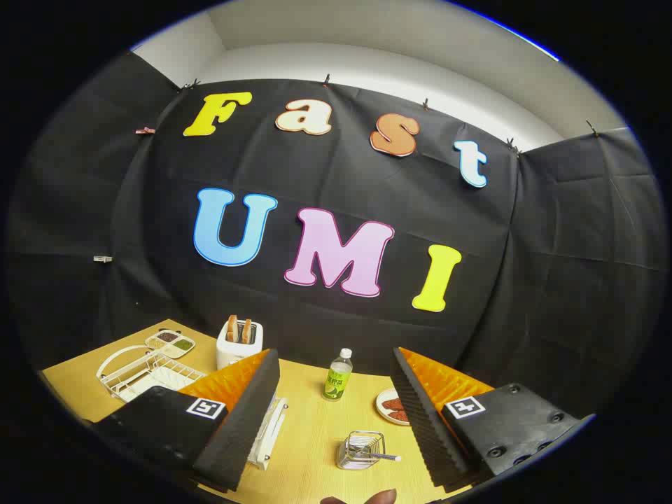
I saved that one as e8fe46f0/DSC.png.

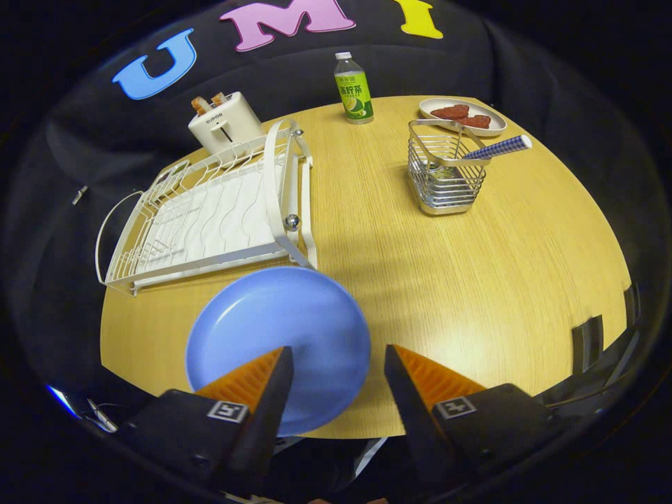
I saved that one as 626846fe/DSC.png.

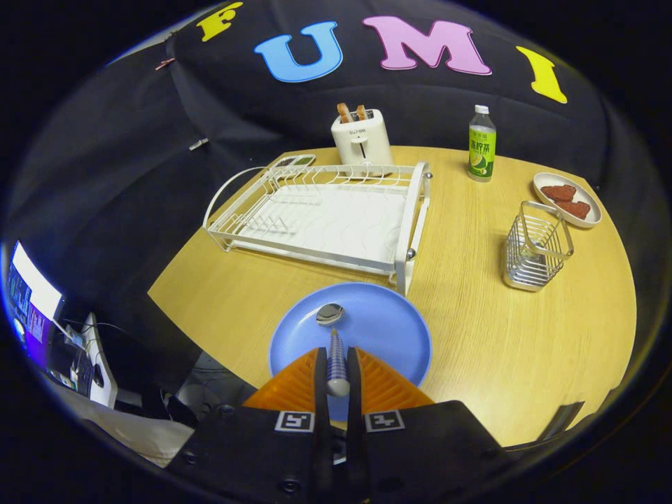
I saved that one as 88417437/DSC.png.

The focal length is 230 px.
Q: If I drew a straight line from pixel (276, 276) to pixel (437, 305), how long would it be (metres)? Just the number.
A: 0.270
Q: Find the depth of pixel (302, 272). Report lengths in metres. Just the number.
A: 0.384
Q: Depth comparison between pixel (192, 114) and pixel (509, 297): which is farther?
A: pixel (192, 114)
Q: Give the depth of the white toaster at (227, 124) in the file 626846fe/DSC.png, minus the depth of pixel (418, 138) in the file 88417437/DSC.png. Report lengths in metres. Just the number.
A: -0.318
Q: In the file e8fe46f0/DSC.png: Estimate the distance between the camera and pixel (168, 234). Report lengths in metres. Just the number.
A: 0.786
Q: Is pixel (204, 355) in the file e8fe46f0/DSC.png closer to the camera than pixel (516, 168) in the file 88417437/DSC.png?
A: no
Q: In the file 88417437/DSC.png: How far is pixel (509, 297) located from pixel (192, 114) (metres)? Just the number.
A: 1.295
